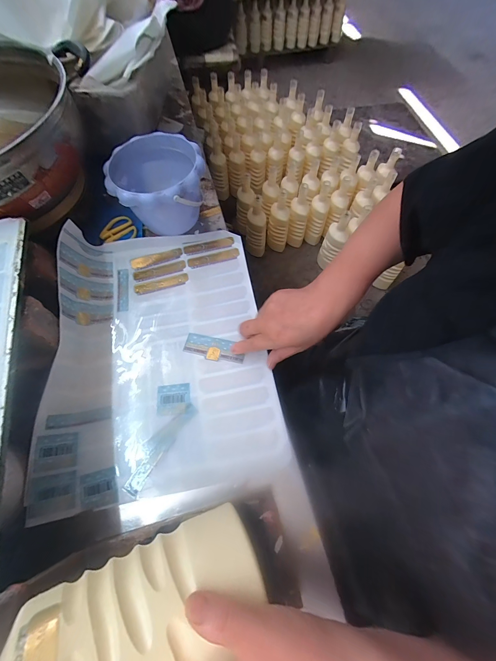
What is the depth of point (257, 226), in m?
1.048
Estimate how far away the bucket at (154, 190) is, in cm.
48.2
